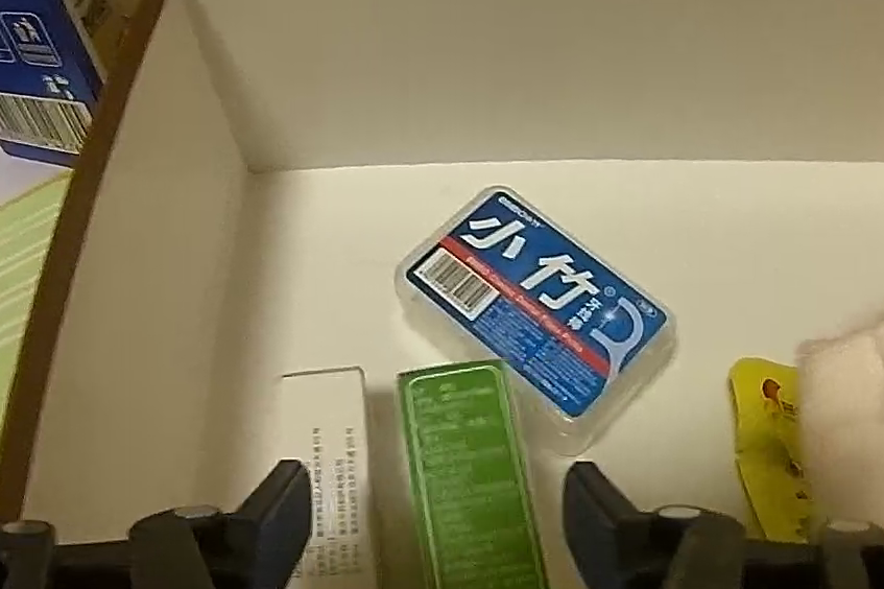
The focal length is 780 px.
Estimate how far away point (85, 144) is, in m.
0.187
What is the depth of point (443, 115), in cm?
29.4
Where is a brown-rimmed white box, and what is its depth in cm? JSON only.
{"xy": [627, 45], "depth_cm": 26.0}
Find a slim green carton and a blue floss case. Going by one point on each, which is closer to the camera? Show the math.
Slim green carton: pixel (476, 515), depth: about 19.1 cm
Blue floss case: pixel (533, 311), depth: about 24.6 cm
Comparison: 19.1 < 24.6
Answer: slim green carton
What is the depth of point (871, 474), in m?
0.140
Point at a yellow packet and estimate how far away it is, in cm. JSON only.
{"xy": [763, 431], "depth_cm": 23.8}
